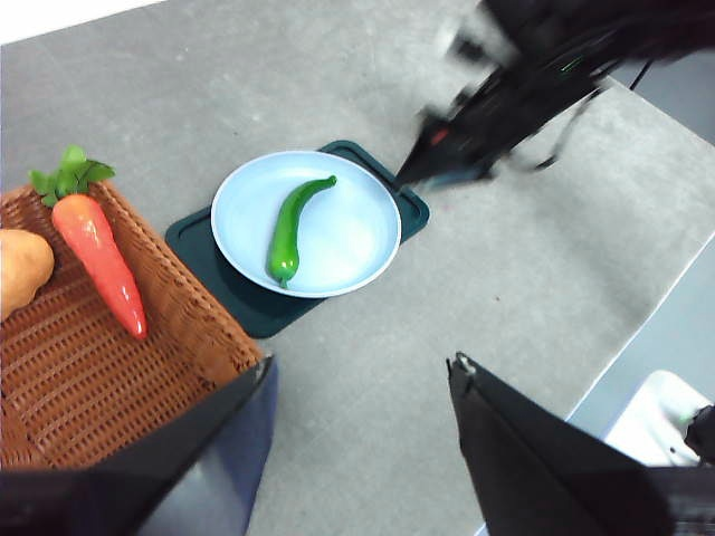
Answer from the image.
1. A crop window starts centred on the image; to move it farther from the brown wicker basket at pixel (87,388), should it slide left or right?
Right
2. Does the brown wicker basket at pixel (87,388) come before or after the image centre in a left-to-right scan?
Before
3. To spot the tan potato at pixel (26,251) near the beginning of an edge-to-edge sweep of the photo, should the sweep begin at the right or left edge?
Left
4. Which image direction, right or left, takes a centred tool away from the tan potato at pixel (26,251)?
Right
